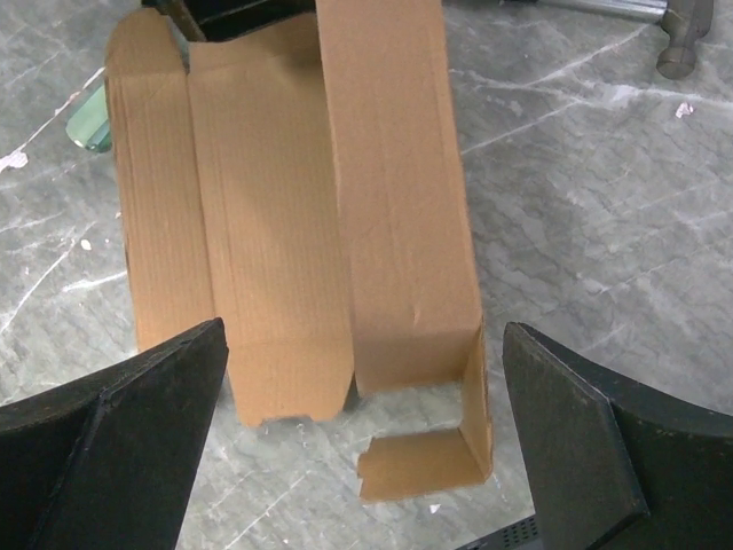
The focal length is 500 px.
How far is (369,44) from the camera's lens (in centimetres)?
19.6

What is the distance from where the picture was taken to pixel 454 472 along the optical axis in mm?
192

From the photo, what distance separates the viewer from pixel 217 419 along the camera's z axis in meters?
0.298

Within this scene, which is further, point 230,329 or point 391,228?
point 230,329

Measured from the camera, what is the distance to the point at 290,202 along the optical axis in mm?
296

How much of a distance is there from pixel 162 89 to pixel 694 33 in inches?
11.87

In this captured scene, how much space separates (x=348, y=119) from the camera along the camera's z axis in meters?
0.193

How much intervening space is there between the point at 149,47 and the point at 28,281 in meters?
0.170

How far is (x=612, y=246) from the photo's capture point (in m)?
0.259

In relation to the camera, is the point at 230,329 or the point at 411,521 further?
the point at 230,329

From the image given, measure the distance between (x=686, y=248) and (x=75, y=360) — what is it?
36.5cm

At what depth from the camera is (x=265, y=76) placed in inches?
11.89

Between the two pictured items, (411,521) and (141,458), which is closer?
(141,458)

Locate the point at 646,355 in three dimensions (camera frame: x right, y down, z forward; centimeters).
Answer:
(14.6, 4.2, 25.3)

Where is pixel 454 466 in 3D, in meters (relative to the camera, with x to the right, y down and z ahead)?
(0.035, 0.076, 0.195)

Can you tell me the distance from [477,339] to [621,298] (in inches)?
4.74

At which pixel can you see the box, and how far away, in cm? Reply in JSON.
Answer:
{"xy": [278, 229], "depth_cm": 29.6}

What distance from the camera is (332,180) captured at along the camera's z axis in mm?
290
